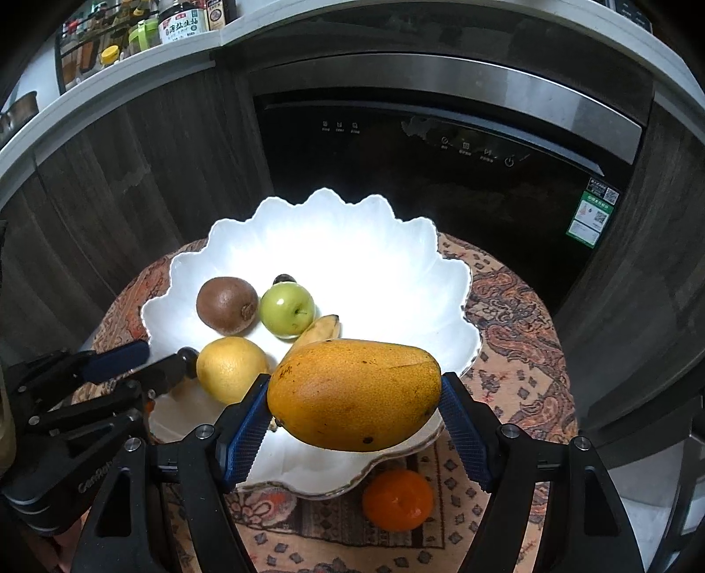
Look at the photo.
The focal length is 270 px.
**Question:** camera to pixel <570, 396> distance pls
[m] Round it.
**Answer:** That's 0.19 m.

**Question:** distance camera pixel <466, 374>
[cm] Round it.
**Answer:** 22 cm or so.

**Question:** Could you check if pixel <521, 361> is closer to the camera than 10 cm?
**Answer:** No.

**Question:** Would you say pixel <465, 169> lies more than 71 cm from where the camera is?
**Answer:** No.

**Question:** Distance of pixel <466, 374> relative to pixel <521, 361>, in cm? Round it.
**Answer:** Roughly 6 cm in a straight line.

